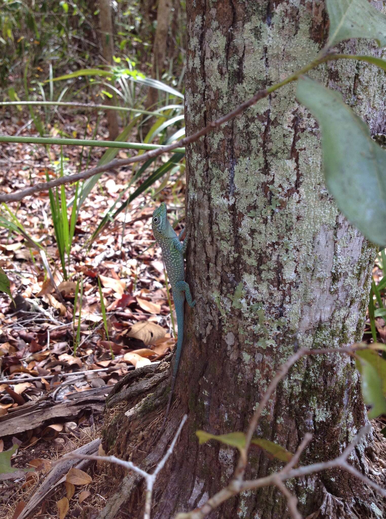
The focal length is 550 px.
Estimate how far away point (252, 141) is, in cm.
41.7
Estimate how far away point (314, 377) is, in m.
0.46
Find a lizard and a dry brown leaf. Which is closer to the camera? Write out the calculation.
Lizard: at (175, 278), depth ≈ 57.6 cm
Dry brown leaf: at (146, 332), depth ≈ 77.9 cm
Compare the depths: 57.6 < 77.9
Closer to the camera: lizard
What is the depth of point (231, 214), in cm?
44.0
